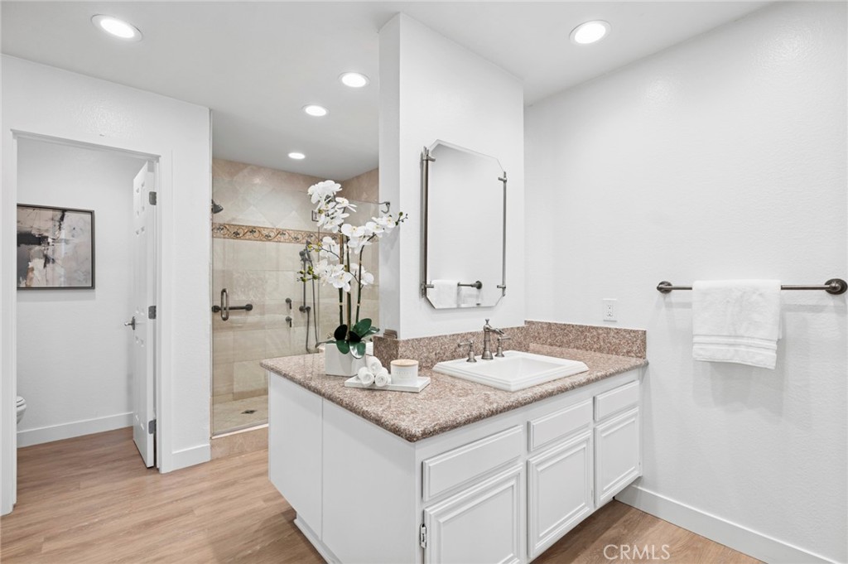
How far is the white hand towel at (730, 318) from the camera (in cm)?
169.5
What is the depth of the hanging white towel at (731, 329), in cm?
169.5
